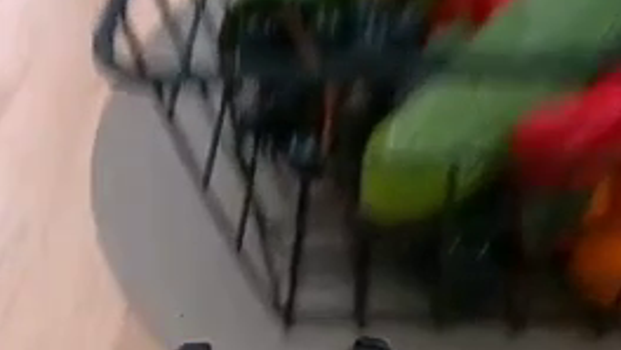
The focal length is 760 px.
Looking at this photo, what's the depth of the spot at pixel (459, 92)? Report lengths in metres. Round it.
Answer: 0.22 m
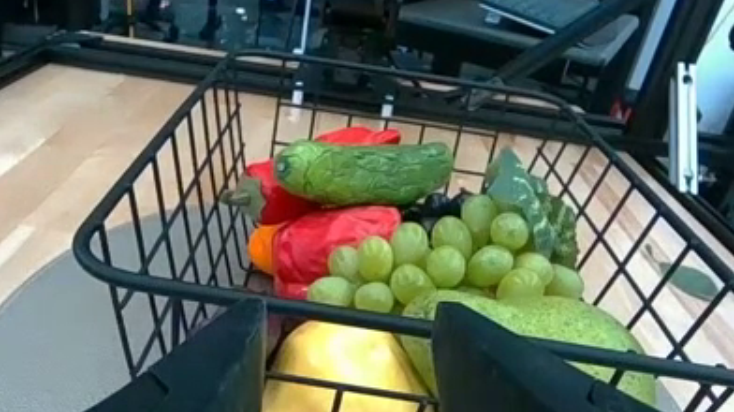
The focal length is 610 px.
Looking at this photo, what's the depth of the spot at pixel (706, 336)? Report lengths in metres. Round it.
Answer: 0.46 m
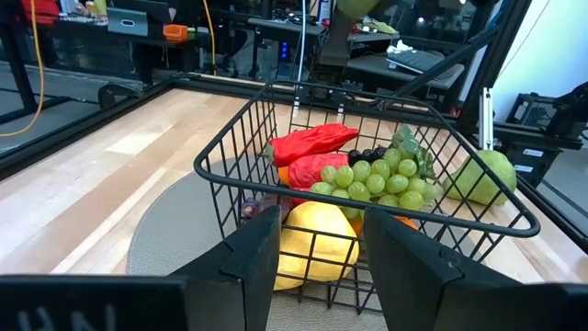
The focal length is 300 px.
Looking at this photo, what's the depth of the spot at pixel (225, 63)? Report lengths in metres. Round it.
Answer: 2.99 m
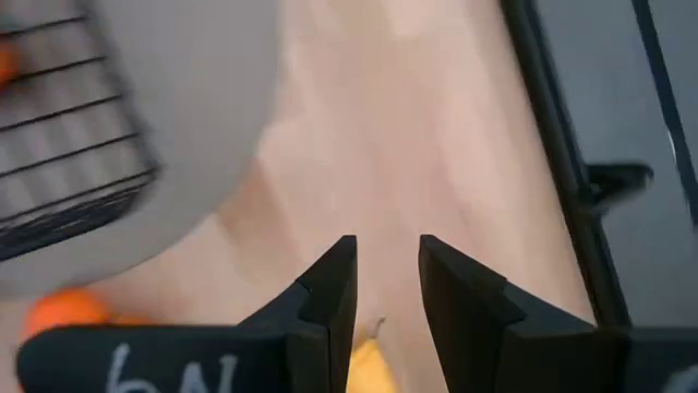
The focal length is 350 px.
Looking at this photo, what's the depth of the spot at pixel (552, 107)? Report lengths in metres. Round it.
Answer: 0.32 m
